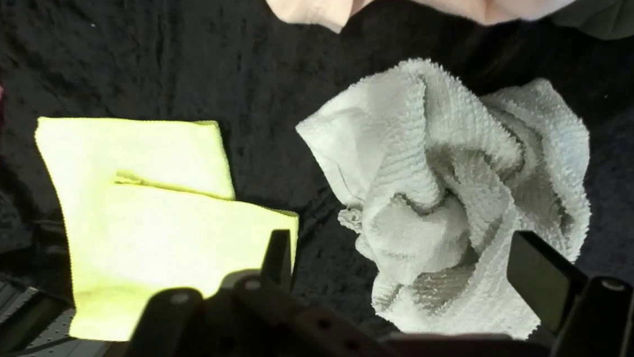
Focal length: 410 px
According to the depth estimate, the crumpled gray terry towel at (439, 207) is 23.0 centimetres from the camera.
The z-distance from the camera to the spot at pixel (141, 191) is 32.6 centimetres.
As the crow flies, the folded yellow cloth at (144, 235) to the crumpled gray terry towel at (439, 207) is 24.3 centimetres.
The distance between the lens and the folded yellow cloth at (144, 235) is 34.2 centimetres.
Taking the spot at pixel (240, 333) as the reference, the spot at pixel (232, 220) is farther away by 21.5 centimetres.
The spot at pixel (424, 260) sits 23.1 centimetres from the camera.
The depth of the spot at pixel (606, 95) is 25.1 centimetres.
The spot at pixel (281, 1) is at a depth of 22.8 centimetres.
